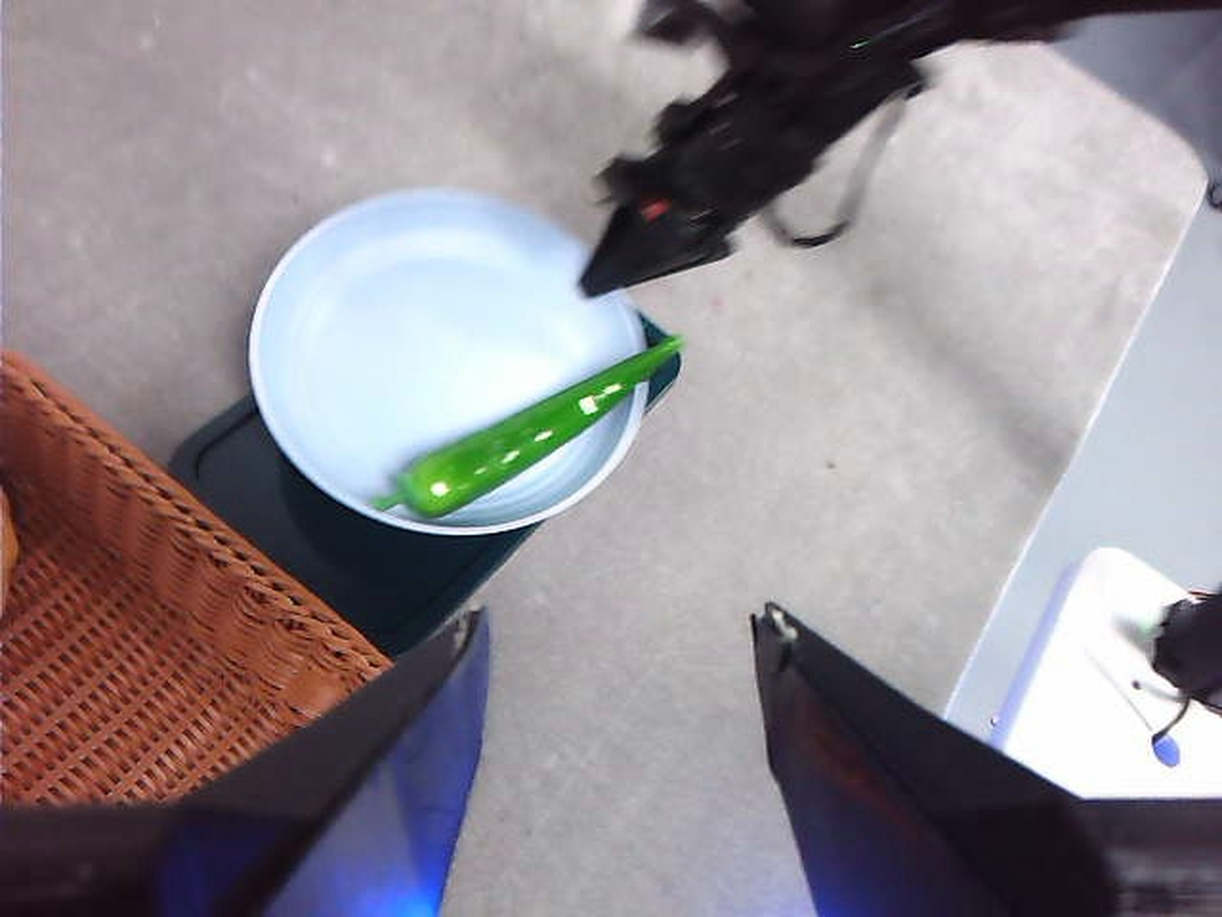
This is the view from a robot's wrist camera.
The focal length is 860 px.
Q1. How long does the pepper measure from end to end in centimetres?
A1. 17.5 cm.

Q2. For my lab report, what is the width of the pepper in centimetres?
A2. 2.9 cm.

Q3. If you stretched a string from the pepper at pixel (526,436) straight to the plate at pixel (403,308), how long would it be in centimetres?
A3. 11.9 cm.

